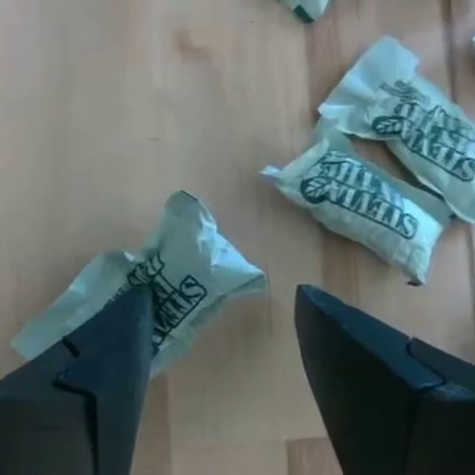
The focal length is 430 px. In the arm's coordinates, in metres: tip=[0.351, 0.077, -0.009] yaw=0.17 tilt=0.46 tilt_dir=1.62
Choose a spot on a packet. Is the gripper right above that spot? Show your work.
Packet: pixel (156, 297)
Going straight down, the gripper lands at: (230, 308)
Error right in the picture ≈ -0.020 m
Error up in the picture ≈ 0.003 m
Picture right, in the arm's axes = (cos(yaw), sin(yaw)) = (cos(0.17), sin(0.17)) = (0.986, 0.169)
Picture up, in the arm's axes = (-sin(yaw), cos(yaw)) = (-0.169, 0.986)
Move = error right × picture right + error up × picture up = -0.020 × (0.986, 0.169) + 0.003 × (-0.169, 0.986) = (-0.020, 0.000) m
Target = tip + move = (0.351, 0.077) + (-0.020, 0.000) = (0.331, 0.077) m
Distance to move = √((-0.020)² + 0.000²) = 0.02000 m
Lined up (within 0.02 m)? 0.02000 ≥ 0.02, so no
